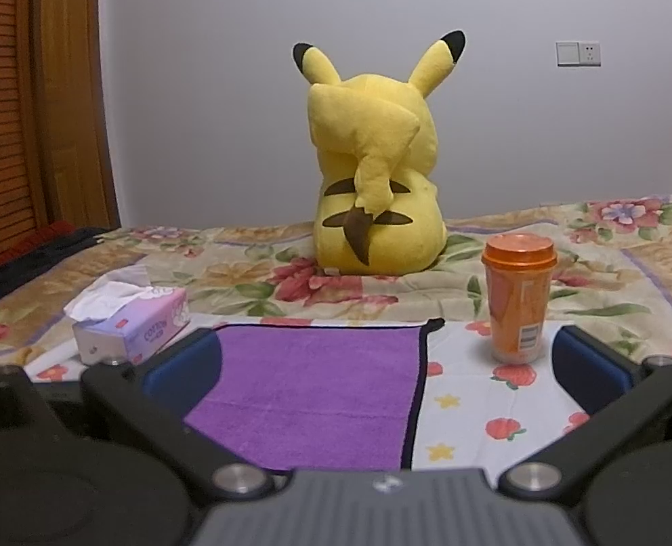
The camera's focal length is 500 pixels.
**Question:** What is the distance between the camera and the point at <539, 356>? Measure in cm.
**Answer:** 54.8 cm

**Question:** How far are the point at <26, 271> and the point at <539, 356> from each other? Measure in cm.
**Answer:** 97.5 cm

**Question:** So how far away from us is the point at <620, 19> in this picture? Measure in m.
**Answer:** 1.481 m

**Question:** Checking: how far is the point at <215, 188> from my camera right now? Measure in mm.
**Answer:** 2069 mm

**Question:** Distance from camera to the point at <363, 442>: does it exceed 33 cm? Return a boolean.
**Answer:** true

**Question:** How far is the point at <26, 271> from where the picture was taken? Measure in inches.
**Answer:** 36.4 in

